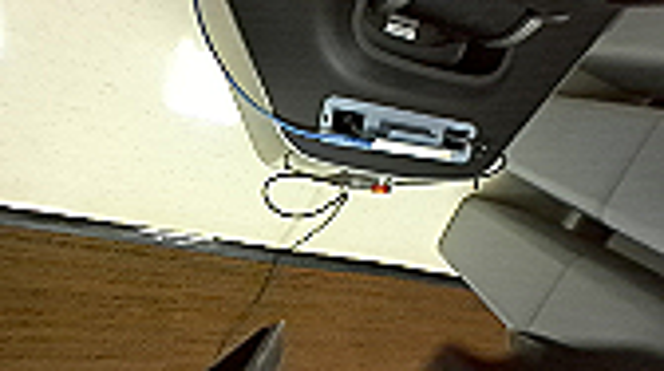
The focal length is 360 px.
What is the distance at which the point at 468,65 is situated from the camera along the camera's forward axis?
18.53 inches

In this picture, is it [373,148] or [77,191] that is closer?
[373,148]

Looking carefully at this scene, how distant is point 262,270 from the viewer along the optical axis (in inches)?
34.27

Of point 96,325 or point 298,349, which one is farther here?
point 298,349

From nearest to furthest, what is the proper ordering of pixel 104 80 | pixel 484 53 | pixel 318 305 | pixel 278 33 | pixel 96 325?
pixel 278 33 < pixel 484 53 < pixel 104 80 < pixel 96 325 < pixel 318 305

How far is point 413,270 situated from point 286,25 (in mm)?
848

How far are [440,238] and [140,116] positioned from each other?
79.9 centimetres

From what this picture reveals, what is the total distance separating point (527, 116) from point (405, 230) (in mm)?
519

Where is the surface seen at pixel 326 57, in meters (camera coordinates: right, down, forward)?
(-0.006, -0.139, 0.386)

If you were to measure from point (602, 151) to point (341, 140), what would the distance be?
1.892 feet

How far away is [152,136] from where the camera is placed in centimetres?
69.8

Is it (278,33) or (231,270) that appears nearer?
(278,33)

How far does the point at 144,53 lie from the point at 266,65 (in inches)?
15.51

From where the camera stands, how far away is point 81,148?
67.2 cm

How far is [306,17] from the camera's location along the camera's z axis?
370 millimetres

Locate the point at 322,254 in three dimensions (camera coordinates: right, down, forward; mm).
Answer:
(-25, 179, 927)

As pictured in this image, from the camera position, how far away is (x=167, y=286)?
800mm

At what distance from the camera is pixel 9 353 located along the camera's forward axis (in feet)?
2.446

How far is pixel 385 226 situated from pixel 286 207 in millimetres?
272

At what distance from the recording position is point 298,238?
901mm

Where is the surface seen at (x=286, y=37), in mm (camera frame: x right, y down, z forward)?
(-47, -154, 371)

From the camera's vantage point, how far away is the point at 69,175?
0.686 meters

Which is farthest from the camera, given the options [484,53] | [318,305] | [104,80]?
[318,305]
